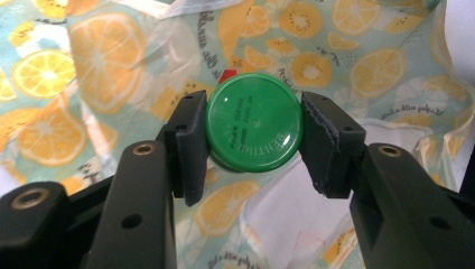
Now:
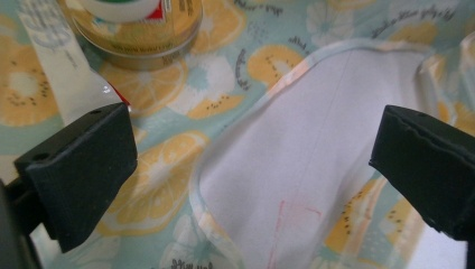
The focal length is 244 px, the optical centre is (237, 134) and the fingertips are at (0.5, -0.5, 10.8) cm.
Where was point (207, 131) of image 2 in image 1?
[259, 181]
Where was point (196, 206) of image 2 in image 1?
[242, 221]
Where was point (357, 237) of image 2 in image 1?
[342, 257]
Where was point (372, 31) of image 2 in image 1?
[381, 115]
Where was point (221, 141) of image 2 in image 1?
[266, 187]
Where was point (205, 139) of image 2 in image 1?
[258, 187]
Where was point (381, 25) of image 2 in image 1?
[388, 111]
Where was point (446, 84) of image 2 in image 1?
[435, 162]
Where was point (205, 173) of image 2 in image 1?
[252, 203]
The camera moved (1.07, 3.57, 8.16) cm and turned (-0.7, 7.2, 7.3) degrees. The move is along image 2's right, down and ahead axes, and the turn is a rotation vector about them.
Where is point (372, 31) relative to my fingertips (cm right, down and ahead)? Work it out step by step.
In image 1: (381, 115)
Lens distortion: small
Without the rotation = (381, 115) rotated by (0.7, -7.2, -7.3) degrees = (339, 98)
Disparity in y = 98 - 31 = 67 px
Pixels from centre = 98 - 134 = -36 px
Depth = (focal length * move down - pixels from centre * move ahead) / disparity = (244 * 3.57 - (-36) * 8.16) / 67 = (871.08 - (-293.76)) / 67 = 1164.84 / 67 = 17.4 cm
Right of the camera: about 9.8 cm
Down from the camera: about -7.4 cm
Offset = (right, down, depth) - fingertips = (9.8, -7.4, 17.4) - (0.5, -0.5, 10.8) = (9.3, -6.9, 6.6) cm
Would closing now pinch that exact spot? no
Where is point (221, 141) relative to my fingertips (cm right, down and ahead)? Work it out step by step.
In image 1: (266, 187)
Lens distortion: small
Without the rotation = (266, 187) rotated by (0.7, -7.2, -7.3) degrees = (241, 181)
Disparity in y = 181 - 141 = 40 px
Pixels from centre = 181 - 134 = 47 px
Depth = (focal length * move down - pixels from centre * move ahead) / disparity = (244 * 3.57 - 47 * 8.16) / 40 = (871.08 - 383.52) / 40 = 487.56 / 40 = 12.2 cm
Right of the camera = (x - centre x) * depth / focal length = (221 - 237) * 12.2 / 244 = -0.8 cm
Down from the camera = (y - centre y) * depth / focal length = (141 - 134) * 12.2 / 244 = 0.3 cm
Offset = (right, down, depth) - fingertips = (-0.8, 0.3, 12.2) - (0.5, -0.5, 10.8) = (-1.3, 0.8, 1.4) cm
Would closing now pinch that exact spot? maybe
